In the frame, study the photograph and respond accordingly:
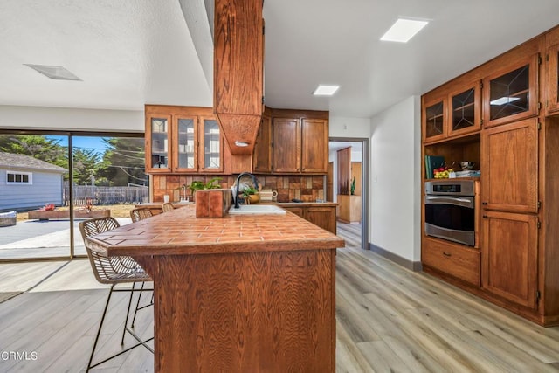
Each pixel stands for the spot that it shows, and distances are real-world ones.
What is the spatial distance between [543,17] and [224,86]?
2.45m

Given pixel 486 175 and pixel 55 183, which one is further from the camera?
pixel 55 183

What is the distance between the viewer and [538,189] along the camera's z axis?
6.55ft

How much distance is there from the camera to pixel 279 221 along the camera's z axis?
1.45 metres

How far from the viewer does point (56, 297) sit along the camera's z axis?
8.13 ft

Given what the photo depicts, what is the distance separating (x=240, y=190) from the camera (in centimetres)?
302

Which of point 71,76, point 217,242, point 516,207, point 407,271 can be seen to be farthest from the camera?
point 407,271

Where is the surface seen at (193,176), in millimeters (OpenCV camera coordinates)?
(-1468, -164, 4082)

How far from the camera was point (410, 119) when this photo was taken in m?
3.42

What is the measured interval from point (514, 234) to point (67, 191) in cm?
592

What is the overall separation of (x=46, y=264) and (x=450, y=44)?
577cm

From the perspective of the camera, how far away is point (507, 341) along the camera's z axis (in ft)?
5.80

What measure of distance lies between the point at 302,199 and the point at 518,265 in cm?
286

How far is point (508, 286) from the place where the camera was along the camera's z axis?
2201mm

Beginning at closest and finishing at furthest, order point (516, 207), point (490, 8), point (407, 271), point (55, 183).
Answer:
point (490, 8) → point (516, 207) → point (407, 271) → point (55, 183)

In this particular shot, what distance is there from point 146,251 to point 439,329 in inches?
88.1

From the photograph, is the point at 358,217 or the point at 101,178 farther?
the point at 358,217

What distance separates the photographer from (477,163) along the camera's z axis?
9.79ft

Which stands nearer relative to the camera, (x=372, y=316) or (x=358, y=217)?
(x=372, y=316)

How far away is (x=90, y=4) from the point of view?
5.52 feet

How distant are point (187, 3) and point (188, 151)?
8.07 feet

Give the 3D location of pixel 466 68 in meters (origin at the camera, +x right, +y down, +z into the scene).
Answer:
(2.03, -1.28, 2.60)

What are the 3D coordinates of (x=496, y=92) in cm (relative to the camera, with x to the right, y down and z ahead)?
(217, -94, 239)
